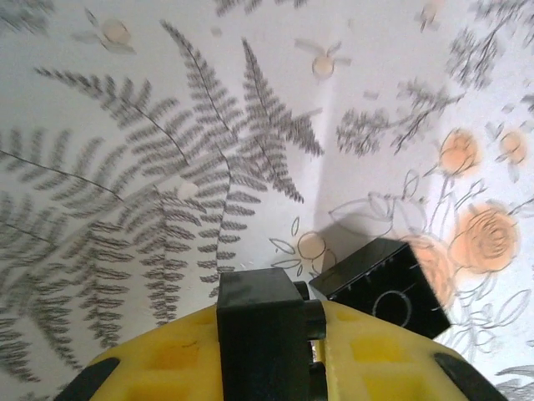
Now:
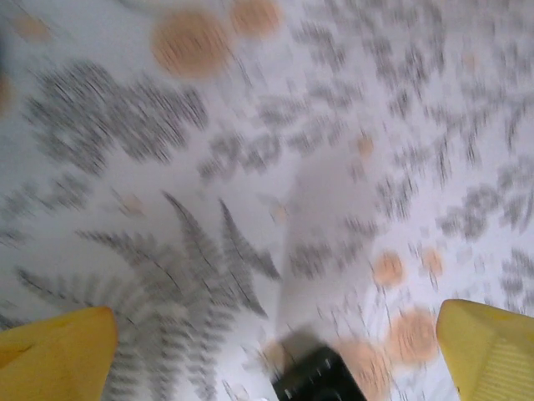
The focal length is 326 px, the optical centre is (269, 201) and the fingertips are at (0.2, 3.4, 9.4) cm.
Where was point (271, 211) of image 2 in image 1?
[312, 62]
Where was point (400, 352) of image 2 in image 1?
[466, 255]
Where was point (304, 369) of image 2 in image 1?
[356, 266]
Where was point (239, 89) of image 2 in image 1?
out of view
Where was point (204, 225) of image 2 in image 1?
[219, 72]
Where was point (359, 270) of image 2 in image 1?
[423, 150]
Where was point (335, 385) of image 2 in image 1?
[400, 286]
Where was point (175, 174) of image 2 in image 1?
out of view
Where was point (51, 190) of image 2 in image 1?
out of view
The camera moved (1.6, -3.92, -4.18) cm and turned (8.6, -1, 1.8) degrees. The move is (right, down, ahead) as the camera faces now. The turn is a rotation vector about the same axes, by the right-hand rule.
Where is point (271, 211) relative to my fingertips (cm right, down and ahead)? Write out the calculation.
Match in image 1: (312, 62)
Lens distortion: small
Corrected for the turn = (312, 62) rotated by (-8.6, 1, -1.8) degrees = (312, 115)
Parallax in y = 115 − 211 = -96 px
Pixels from centre = 115 − 201 = -86 px
Depth = (focal length × move down − pixels from centre × move ahead) ÷ parallax = (326 × (-3.92) − (-86) × (-4.18)) ÷ (-96) = (-1277.92 − 359.48) ÷ (-96) = -1637.4 ÷ (-96) = 17.1 cm
Right of the camera = (x − centre x) × depth ÷ focal length = (271 − 269) × 17.1 ÷ 326 = 0.1 cm
Down from the camera = (y − centre y) × depth ÷ focal length = (211 − 201) × 17.1 ÷ 326 = 0.5 cm
Offset = (right, down, depth) − fingertips = (0.1, 0.5, 17.1) − (0.2, 3.4, 9.4) = (-0.1, -2.9, 7.7) cm
Between the fingers? no
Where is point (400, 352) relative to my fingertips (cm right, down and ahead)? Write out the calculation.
Match in image 1: (466, 255)
Lens distortion: small
Corrected for the turn = (466, 255) rotated by (-8.6, 1, -1.8) degrees = (484, 301)
Parallax in x = 484 − 400 = 84 px
Pixels from centre = 484 − 269 = 215 px
Depth = (focal length × move right − pixels from centre × move ahead) ÷ parallax = (326 × 1.6 − 215 × (-4.18)) ÷ 84 = (521.6 − (-898.7)) ÷ 84 = 1420.3 ÷ 84 = 16.9 cm
Right of the camera = (x − centre x) × depth ÷ focal length = (400 − 269) × 16.9 ÷ 326 = 6.8 cm
Down from the camera = (y − centre y) × depth ÷ focal length = (352 − 201) × 16.9 ÷ 326 = 7.8 cm
Offset = (right, down, depth) − fingertips = (6.8, 7.8, 16.9) − (0.2, 3.4, 9.4) = (6.6, 4.4, 7.5) cm
Between the fingers? no
